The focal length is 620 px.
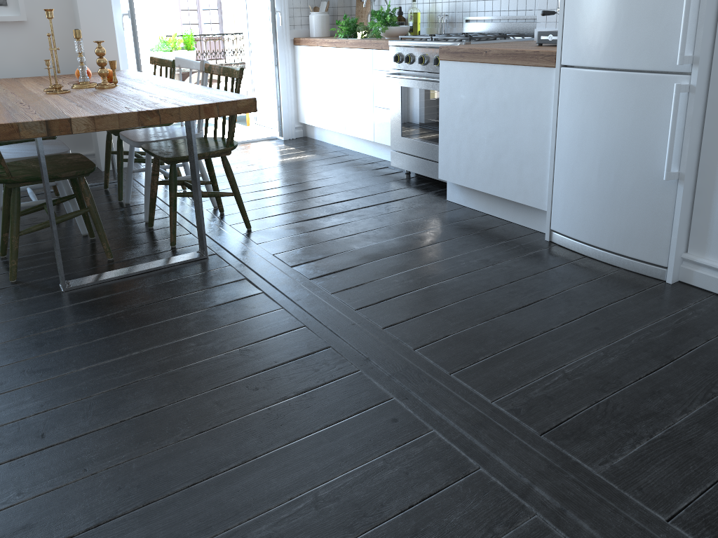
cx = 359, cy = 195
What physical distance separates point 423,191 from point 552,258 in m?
1.21

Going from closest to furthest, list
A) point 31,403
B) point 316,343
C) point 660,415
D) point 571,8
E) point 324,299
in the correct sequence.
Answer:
point 660,415, point 31,403, point 316,343, point 324,299, point 571,8

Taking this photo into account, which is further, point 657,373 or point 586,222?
point 586,222

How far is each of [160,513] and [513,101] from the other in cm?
229

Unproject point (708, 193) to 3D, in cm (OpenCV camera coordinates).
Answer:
(131, -1, 232)

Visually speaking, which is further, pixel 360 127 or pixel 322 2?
pixel 322 2

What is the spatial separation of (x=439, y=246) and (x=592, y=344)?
3.22 feet

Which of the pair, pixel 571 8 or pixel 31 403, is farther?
pixel 571 8

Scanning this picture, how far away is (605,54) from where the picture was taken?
8.09ft

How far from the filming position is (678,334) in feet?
6.75

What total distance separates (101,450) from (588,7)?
91.2 inches

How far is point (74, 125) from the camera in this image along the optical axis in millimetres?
2310

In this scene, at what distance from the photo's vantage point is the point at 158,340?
6.93 feet

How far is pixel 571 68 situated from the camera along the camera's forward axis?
263 cm

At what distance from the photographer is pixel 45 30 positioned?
14.1ft

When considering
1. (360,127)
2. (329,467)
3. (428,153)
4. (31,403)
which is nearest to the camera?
(329,467)

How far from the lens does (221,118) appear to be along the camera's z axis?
22.4ft

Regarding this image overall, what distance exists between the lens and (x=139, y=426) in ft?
5.47

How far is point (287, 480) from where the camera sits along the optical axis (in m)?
1.46

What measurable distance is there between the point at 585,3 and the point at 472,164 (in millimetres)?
1031

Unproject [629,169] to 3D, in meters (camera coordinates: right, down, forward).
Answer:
(1.08, -0.11, 2.47)

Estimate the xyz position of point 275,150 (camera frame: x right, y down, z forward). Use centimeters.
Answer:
(-68, -37, 509)

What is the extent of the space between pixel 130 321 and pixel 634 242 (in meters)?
1.99
